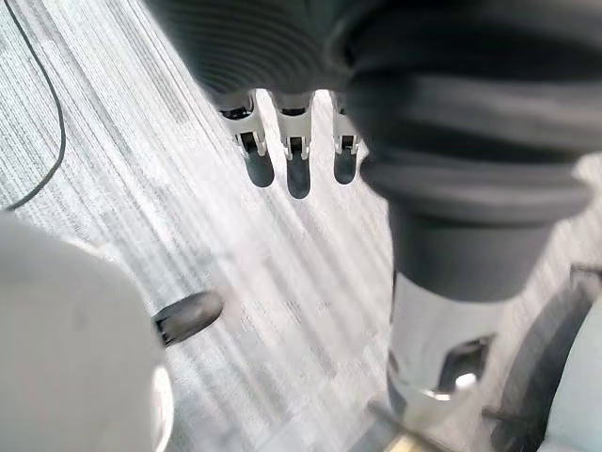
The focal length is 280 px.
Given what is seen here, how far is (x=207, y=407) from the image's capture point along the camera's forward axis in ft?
1.65

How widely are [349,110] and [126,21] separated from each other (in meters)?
0.71

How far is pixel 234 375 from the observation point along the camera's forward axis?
0.53 meters

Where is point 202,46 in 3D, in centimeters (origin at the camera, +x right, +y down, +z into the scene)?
(-2.3, -4.0, 6.1)

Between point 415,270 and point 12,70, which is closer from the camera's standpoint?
point 415,270

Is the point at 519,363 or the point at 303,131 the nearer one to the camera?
the point at 303,131

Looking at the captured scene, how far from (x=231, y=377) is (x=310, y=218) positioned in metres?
0.35

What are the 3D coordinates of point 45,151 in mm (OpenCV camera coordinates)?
(-434, -136, 461)

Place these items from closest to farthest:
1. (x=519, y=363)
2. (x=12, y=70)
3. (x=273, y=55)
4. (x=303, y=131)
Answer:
(x=273, y=55) < (x=303, y=131) < (x=12, y=70) < (x=519, y=363)

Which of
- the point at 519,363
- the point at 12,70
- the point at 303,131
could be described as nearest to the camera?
the point at 303,131

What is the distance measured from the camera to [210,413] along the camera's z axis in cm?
50.2

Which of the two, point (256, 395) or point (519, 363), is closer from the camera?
point (256, 395)

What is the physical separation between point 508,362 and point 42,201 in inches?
45.53

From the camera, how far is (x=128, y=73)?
526mm

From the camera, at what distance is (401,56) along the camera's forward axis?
47 millimetres

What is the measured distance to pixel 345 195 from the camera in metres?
0.68

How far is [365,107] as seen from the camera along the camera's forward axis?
0.180 ft

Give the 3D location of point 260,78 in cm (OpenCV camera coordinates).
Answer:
(-1.2, -3.9, 7.1)

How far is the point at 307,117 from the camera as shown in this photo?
121mm

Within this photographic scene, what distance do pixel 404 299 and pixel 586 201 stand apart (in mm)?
38

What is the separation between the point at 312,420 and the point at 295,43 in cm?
66.0

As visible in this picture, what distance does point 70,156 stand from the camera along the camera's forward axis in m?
0.47

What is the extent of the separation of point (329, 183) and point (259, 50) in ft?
2.01
